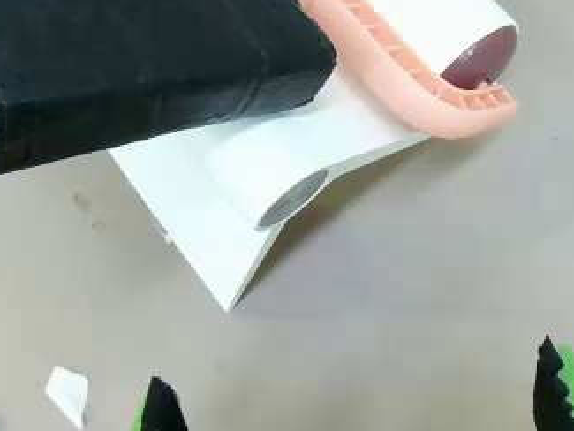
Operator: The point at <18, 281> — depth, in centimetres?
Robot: Roughly 26.9 centimetres
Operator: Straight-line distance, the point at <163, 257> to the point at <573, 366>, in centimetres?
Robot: Roughly 17.6 centimetres
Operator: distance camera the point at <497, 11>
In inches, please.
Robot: Roughly 7.1 inches
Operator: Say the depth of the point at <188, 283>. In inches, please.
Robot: Roughly 9.9 inches
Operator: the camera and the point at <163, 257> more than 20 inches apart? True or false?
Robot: False
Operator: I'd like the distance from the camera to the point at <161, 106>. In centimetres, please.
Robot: Roughly 11.8 centimetres
